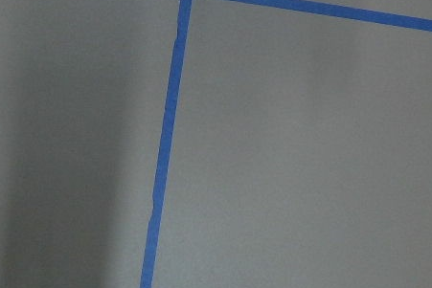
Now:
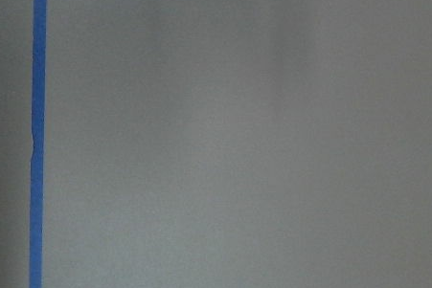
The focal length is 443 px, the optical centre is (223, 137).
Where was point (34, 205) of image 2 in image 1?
[146, 266]
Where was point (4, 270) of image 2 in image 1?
out of view
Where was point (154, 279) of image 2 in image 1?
out of view
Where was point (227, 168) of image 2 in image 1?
[330, 251]
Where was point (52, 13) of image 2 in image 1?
[184, 90]
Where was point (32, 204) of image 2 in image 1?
[144, 264]
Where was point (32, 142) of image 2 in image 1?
[151, 206]
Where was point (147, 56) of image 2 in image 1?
[266, 136]
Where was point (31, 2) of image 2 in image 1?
[166, 78]
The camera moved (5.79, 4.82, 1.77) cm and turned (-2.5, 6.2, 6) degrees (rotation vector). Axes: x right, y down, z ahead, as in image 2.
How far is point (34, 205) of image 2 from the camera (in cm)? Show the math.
In image 1: (146, 266)
Lens distortion: small
With the camera's turn undone = (146, 266) rotated by (2.5, -6.2, -6) degrees = (110, 258)
Parallax in x = 110 - 34 = 76 px
Pixels from centre = 110 - 223 = -113 px
Depth = (focal length * move right - pixels from centre * move ahead) / parallax = (443 * 5.79 - (-113) * 1.77) / 76 = (2564.97 - (-200.01)) / 76 = 2764.98 / 76 = 36.4 cm
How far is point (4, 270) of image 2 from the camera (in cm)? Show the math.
In image 1: out of view, so can't triangulate
Depth by eye ~ 36.1 cm
